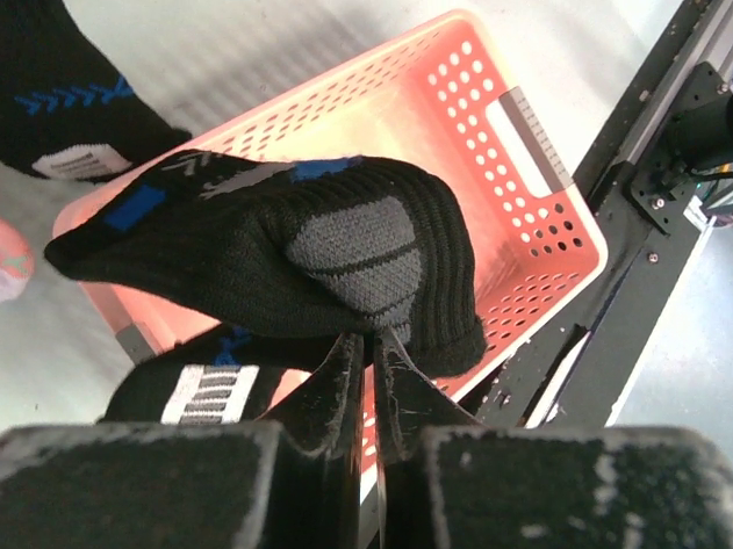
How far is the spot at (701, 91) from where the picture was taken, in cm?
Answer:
52.1 cm
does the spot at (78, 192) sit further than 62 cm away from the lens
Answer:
No
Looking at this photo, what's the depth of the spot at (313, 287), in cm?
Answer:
12.4 cm
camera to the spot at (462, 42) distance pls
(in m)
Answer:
0.347 m
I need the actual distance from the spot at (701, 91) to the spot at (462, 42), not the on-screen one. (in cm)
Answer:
33.9 cm
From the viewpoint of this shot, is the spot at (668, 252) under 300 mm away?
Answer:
No
